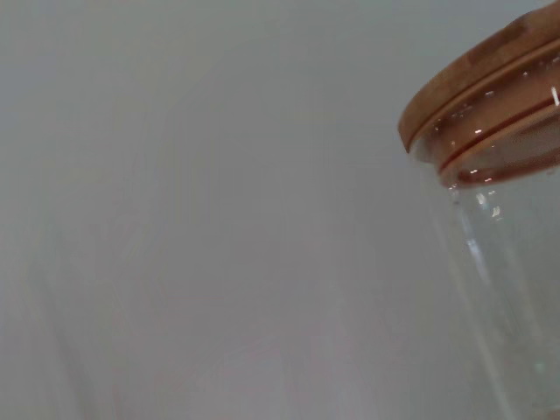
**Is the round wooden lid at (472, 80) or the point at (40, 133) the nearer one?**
The round wooden lid at (472, 80)

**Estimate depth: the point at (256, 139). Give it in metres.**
0.402 metres

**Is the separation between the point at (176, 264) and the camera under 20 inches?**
Yes

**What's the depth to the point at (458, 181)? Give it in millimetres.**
280 millimetres

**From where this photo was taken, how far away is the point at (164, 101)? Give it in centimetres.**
43.0 centimetres

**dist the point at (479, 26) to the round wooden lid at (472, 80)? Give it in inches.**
7.0 inches

